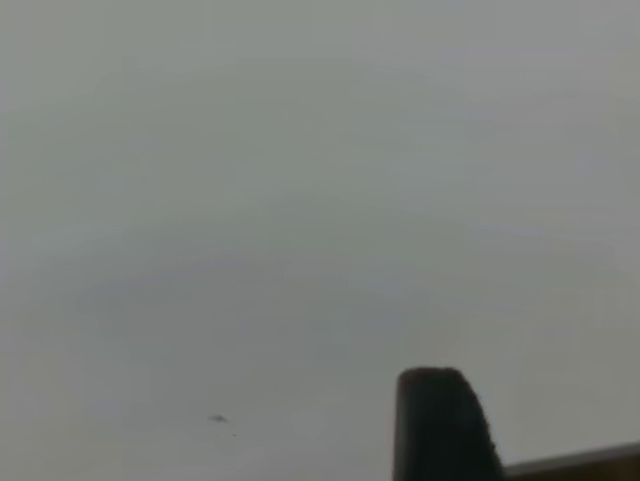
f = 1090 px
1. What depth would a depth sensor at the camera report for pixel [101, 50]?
43.5 cm
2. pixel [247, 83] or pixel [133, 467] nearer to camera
Pixel [133, 467]
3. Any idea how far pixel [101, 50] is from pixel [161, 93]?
3.5 cm
